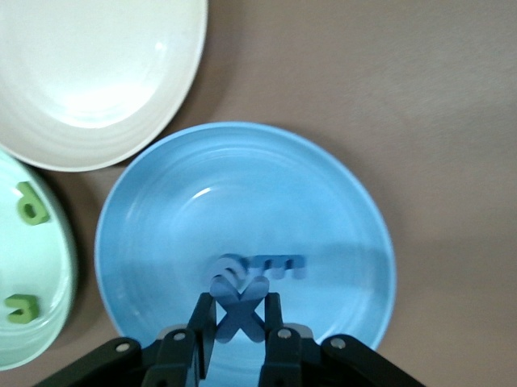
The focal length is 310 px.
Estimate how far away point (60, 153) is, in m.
0.226
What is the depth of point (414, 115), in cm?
19.2
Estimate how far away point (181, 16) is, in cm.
19.7
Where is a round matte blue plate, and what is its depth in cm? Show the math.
Position in the image: (245, 189)
Endpoints: (97, 232), (389, 235)
Size in pixels = sqrt((389 - 97)^2 + (235 - 232)^2) = 292 px
True size: about 19.3 cm
Depth = focal length * true size / size in pixels = 310 * 19.3 / 292 = 20.5 cm
